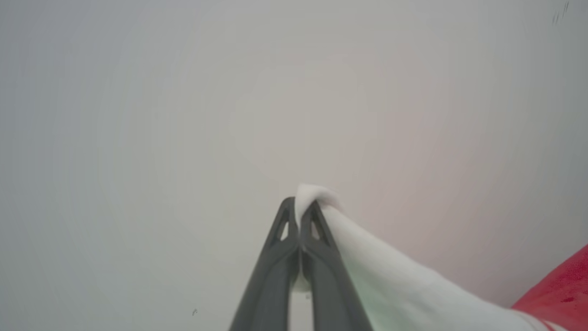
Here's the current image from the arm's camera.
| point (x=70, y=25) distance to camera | 302 millimetres |
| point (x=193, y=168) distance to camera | 320 millimetres |
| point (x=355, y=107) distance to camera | 352 millimetres |
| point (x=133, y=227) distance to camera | 288 millimetres |
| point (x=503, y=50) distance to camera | 363 millimetres |
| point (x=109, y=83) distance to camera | 311 millimetres |
